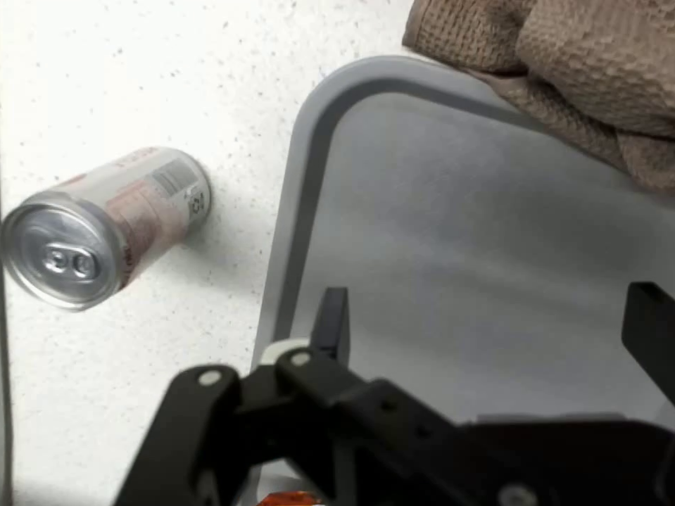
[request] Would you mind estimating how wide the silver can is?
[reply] I'd estimate 5.5 centimeters.
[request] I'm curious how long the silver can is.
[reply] My estimate is 11.4 centimeters.
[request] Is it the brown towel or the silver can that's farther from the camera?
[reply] I think the silver can.
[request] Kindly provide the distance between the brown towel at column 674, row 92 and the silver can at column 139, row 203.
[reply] ~24.0 centimeters
